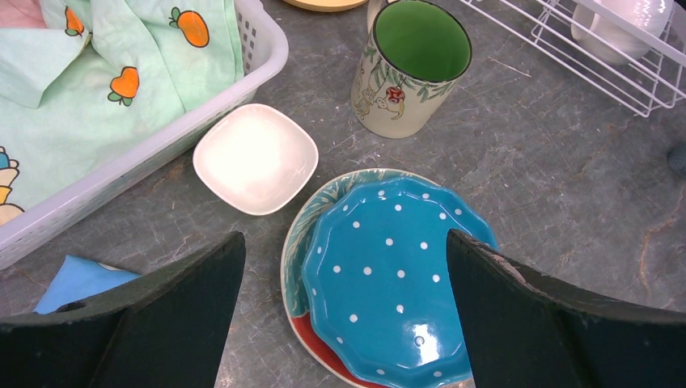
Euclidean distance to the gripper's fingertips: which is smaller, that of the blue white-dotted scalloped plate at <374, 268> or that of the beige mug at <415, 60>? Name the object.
The blue white-dotted scalloped plate
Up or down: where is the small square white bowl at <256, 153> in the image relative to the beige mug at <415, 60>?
Down
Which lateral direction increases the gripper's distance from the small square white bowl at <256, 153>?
Right
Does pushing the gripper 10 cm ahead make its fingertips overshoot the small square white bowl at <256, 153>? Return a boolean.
False
